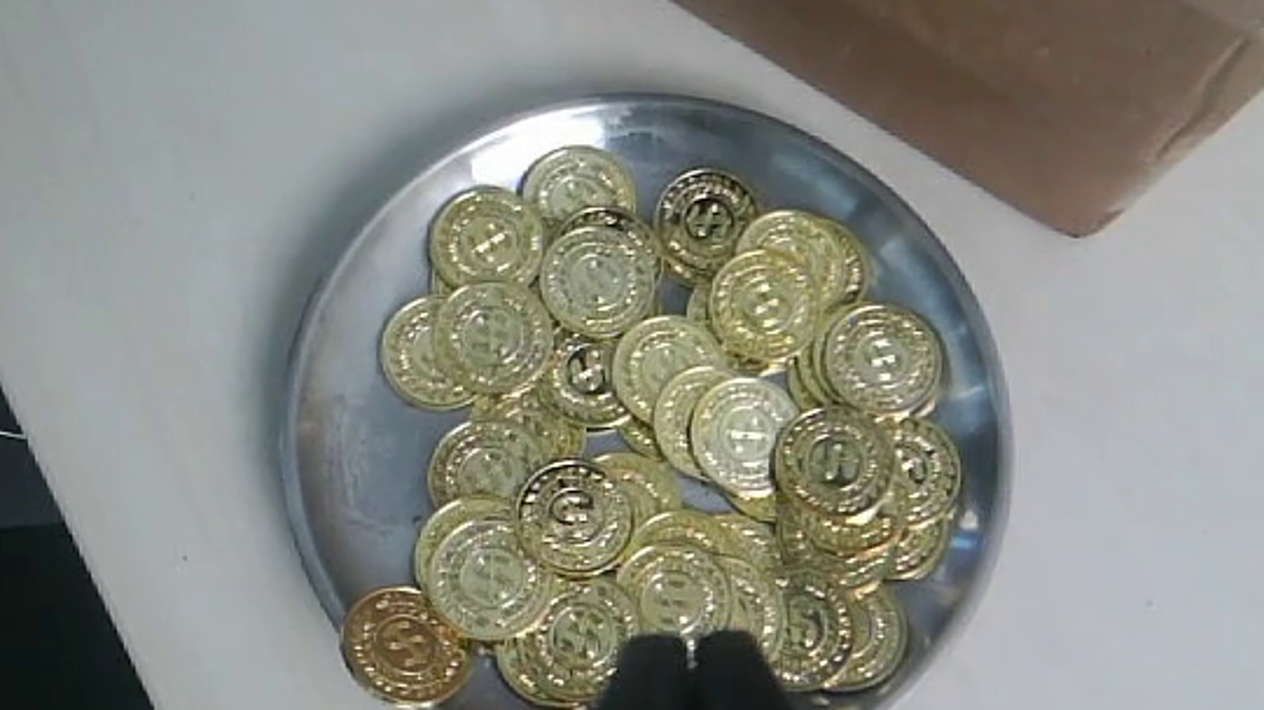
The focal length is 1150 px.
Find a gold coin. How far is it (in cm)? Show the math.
Location: (403, 655)
Edges: (358, 601), (442, 699)
Apparent size = sqrt((442 - 358)^2 + (699 - 601)^2) = 129 px
Actual size ≈ 3.4 cm
Depth = focal length * actual size / apparent size = 1150 * 3.4 / 129 = 30.3 cm
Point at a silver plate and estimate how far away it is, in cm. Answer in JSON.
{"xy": [356, 444], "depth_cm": 32.1}
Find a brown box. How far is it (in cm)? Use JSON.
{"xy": [1057, 36], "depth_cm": 29.5}
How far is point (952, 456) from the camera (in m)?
0.33
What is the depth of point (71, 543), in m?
0.32
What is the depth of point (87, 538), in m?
0.31
